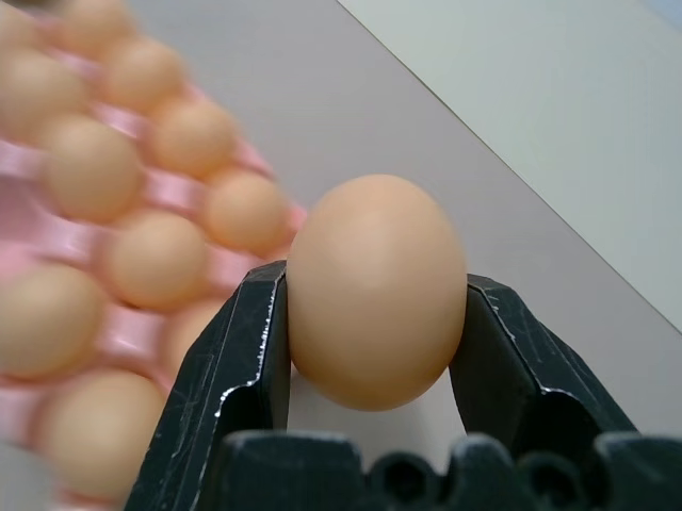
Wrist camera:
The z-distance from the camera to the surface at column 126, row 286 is 6.0 inches.
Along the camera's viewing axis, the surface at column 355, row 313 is 2.9 inches out.
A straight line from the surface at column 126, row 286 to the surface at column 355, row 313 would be 4.4 inches long.
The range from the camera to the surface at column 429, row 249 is 3.1 inches.
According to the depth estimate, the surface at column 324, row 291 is 3.1 inches from the camera.
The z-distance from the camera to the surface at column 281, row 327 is 3.0 inches.
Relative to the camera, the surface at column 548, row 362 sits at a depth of 2.5 inches.
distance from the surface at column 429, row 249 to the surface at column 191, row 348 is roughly 1.8 inches
